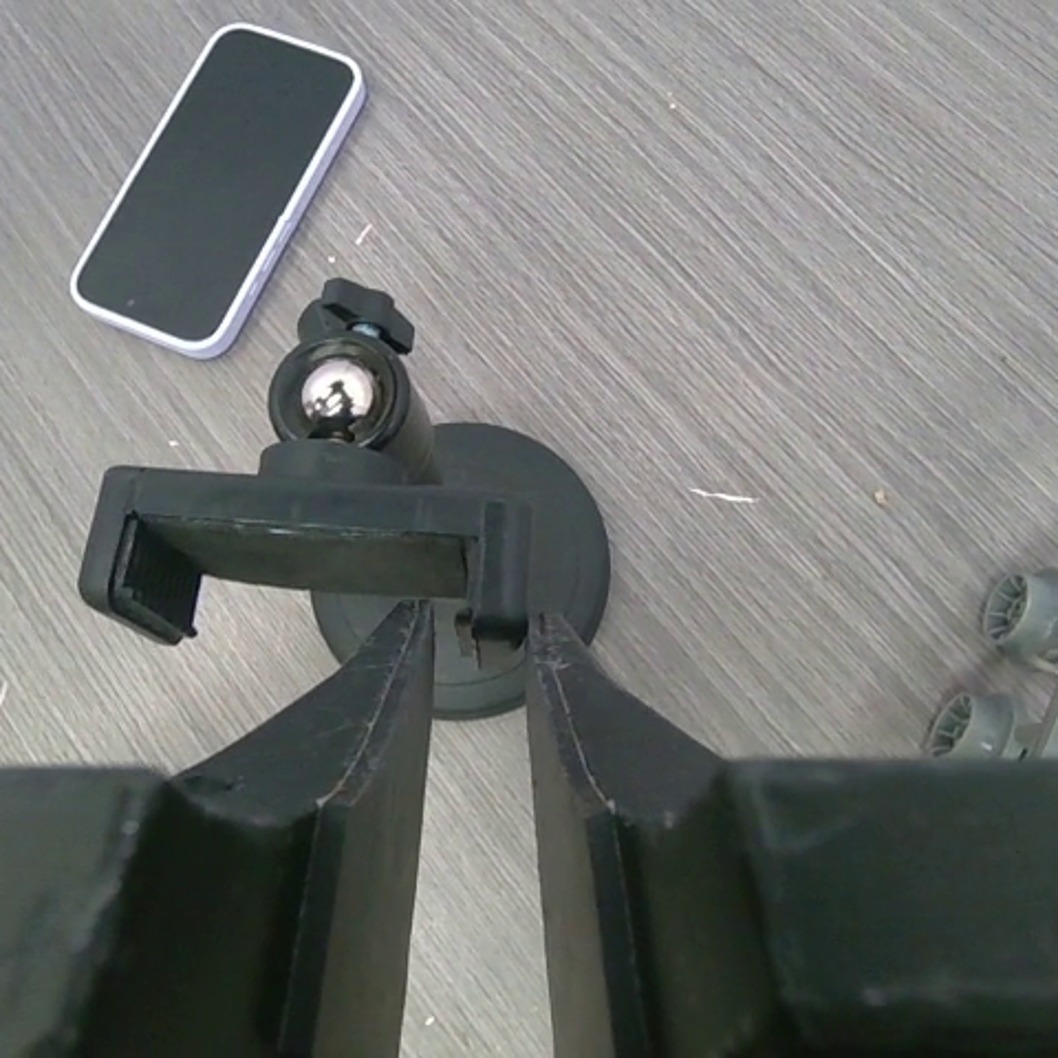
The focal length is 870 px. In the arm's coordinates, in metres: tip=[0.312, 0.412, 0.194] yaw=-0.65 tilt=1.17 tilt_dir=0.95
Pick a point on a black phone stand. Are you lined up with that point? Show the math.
Black phone stand: at (311, 541)
Where the gripper would land if lowered straight down: (474, 632)
Error right in the image: about -0.025 m
Error up in the image: about 0.013 m
Image right, in the arm's axes = (cos(yaw), sin(yaw)) = (cos(-0.65), sin(-0.65)) = (0.796, -0.605)
Image up, in the arm's axes = (-sin(yaw), cos(yaw)) = (0.605, 0.796)
Move = error right * image right + error up * image up = -0.025 * (0.796, -0.605) + 0.013 * (0.605, 0.796) = (-0.012, 0.025) m
New position = tip + move = (0.312, 0.412) + (-0.012, 0.025) = (0.300, 0.437) m
Distance to move = sqrt((-0.012)^2 + 0.025^2) = 0.028 m
Lined up (within 0.02 m)? 0.028 >= 0.02, so no
